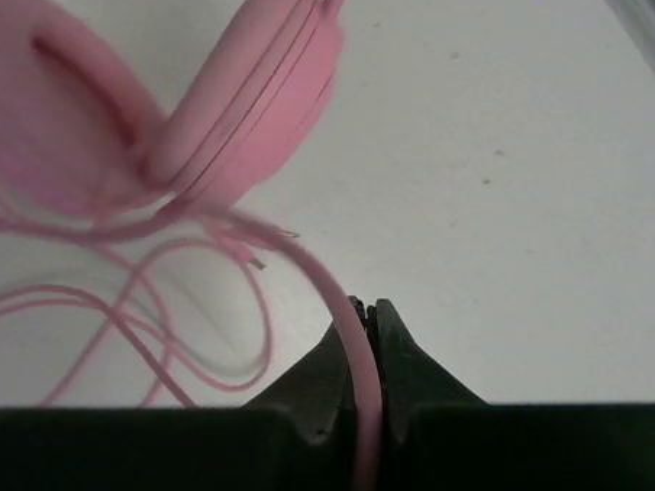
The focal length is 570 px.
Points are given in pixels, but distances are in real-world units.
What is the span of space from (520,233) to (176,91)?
29.9 centimetres

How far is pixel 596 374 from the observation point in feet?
1.627

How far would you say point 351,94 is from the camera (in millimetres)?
444

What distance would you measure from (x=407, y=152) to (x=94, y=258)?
0.802 feet

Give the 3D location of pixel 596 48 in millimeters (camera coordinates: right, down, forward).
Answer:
(243, -179, 491)

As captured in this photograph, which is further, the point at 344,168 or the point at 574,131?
the point at 574,131

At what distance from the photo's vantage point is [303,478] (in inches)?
1.83

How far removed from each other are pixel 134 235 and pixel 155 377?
0.332 feet

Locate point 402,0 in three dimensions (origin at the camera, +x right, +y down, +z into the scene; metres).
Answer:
(0.060, -0.199, 0.451)

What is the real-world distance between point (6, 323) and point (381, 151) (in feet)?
0.951

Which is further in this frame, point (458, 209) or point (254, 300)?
point (458, 209)

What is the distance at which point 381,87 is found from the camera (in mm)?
449

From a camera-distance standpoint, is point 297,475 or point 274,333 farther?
point 274,333

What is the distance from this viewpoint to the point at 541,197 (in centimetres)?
48.1

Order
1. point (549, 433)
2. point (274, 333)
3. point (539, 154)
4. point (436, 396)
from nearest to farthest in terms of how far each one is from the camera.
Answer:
point (549, 433) < point (436, 396) < point (274, 333) < point (539, 154)

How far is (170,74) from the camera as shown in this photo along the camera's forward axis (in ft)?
1.360

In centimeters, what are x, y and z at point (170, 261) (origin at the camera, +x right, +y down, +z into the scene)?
(-11.2, 1.1, 41.6)

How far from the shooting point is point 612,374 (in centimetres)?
49.9

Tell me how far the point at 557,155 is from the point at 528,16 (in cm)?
12.4

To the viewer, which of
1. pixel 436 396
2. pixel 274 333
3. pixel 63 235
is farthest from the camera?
pixel 274 333

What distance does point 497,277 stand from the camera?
47.3cm

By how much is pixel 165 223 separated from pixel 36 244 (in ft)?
0.274

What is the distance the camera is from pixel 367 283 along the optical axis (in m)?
0.448
